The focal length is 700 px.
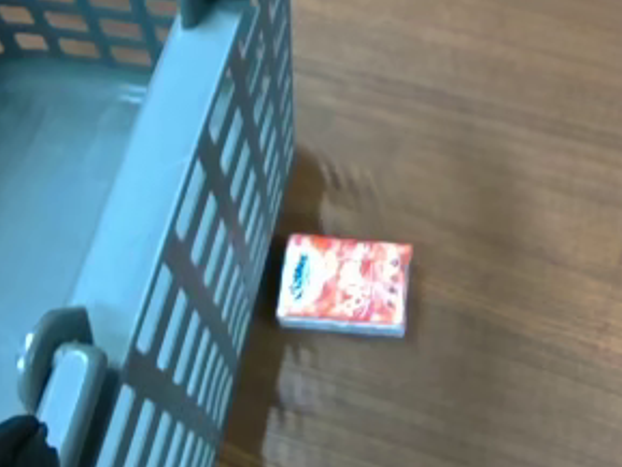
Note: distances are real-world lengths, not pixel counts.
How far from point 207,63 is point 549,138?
346 mm

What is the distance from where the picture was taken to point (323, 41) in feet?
1.693

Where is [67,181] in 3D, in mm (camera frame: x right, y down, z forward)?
(-148, -33, 453)

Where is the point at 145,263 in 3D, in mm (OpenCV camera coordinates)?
(-34, 6, 154)

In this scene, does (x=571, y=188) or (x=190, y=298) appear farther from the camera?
(x=571, y=188)

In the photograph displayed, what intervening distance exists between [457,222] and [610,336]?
0.117m

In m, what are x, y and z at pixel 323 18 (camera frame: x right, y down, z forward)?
(0.011, -0.163, 0.525)

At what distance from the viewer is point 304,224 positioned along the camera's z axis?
1.490 ft

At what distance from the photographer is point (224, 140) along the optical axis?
0.255 m

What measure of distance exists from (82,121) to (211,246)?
0.243 metres

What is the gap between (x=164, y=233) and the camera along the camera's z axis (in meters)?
0.157

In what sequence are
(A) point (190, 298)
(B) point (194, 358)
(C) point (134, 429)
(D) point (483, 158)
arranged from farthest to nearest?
(D) point (483, 158)
(B) point (194, 358)
(A) point (190, 298)
(C) point (134, 429)

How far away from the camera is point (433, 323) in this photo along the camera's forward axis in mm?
418

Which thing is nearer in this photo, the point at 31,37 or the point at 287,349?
the point at 287,349

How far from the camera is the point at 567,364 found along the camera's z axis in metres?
0.398

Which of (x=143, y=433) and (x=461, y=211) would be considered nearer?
(x=143, y=433)

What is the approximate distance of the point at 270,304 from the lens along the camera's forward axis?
435 millimetres

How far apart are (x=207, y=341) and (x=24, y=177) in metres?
0.230

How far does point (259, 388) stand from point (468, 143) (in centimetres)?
21.0

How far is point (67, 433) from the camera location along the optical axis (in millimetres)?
132

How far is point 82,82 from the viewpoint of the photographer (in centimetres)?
47.6

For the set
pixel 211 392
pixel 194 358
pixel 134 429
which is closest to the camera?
pixel 134 429

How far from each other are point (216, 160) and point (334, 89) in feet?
0.875
